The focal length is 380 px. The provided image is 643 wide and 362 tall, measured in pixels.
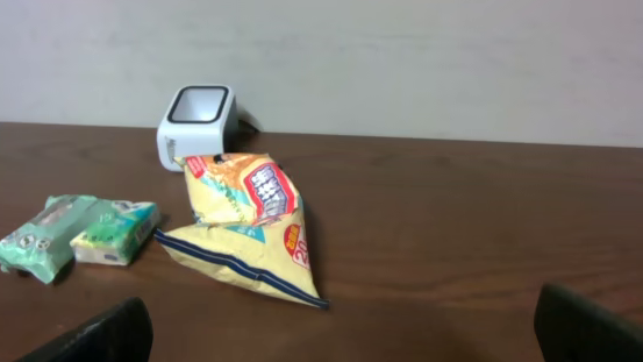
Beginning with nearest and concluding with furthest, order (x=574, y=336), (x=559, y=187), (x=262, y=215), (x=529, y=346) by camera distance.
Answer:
(x=574, y=336)
(x=529, y=346)
(x=262, y=215)
(x=559, y=187)

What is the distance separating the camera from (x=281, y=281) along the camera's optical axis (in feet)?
0.922

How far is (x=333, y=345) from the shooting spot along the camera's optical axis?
27.7 cm

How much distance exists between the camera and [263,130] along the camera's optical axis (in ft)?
2.067

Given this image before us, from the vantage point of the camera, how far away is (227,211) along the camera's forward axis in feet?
1.212

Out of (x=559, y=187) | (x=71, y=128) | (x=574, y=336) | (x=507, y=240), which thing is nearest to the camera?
(x=574, y=336)

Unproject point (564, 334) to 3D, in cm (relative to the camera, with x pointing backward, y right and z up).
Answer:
(-8.0, 5.4, -3.4)

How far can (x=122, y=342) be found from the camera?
3.21 inches

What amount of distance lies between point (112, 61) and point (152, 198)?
287 mm

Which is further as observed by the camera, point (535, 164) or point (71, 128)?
point (71, 128)

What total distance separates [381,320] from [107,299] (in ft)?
0.755

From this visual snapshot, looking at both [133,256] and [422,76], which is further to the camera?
[422,76]

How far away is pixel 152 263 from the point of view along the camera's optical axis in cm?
35.8

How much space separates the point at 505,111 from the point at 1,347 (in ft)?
2.044

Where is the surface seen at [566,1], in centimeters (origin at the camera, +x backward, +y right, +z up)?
(-47.5, 31.6, 23.1)

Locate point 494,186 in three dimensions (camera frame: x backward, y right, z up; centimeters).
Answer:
(-46.3, 21.7, -0.7)

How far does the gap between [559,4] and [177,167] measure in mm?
543

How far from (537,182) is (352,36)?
317mm

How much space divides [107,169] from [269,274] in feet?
1.192

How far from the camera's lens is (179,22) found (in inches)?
22.11

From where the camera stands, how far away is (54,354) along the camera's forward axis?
69mm

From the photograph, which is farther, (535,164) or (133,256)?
(535,164)

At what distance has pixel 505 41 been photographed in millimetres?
509
